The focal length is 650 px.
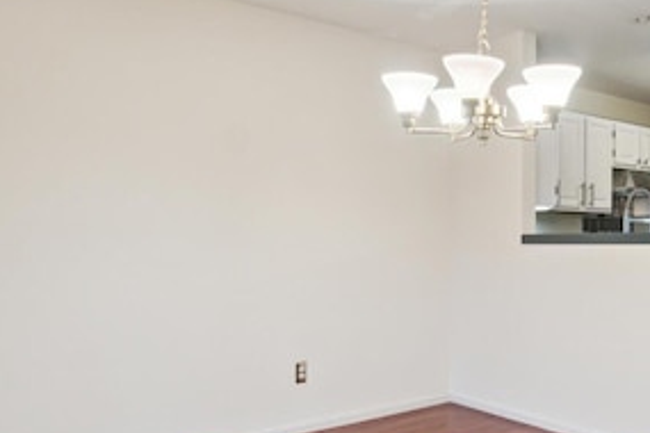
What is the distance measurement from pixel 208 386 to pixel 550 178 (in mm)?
2720

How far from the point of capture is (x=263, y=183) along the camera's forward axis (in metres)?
3.81

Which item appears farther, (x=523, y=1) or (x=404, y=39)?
(x=404, y=39)

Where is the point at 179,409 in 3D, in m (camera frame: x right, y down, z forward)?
(-0.71, 1.00, 3.53)

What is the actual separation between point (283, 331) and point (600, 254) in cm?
187

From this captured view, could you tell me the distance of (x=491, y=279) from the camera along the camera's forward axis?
13.6ft

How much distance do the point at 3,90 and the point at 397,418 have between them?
271cm

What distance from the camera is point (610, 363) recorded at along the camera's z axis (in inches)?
130

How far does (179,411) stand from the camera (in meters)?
3.53

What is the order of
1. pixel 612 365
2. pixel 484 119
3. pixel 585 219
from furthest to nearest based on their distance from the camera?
pixel 585 219 → pixel 612 365 → pixel 484 119

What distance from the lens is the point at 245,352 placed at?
3718mm

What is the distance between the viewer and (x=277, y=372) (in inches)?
150

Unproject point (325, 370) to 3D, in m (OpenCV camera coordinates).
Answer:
(0.03, 0.94, 3.95)

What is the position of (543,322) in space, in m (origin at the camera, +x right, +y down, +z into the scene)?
(1.34, 0.65, 3.74)

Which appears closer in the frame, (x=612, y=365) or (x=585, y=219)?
(x=612, y=365)

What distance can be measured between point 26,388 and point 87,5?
1789 mm

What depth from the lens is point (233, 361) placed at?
368 cm

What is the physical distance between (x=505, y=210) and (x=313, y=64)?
1.48 meters

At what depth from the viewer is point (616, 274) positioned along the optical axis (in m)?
3.31

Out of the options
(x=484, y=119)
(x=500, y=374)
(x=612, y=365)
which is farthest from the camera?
(x=500, y=374)

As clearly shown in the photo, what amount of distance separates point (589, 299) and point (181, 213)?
2.26 m

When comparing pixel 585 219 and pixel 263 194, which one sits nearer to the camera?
pixel 263 194

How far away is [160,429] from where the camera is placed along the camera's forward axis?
349 cm
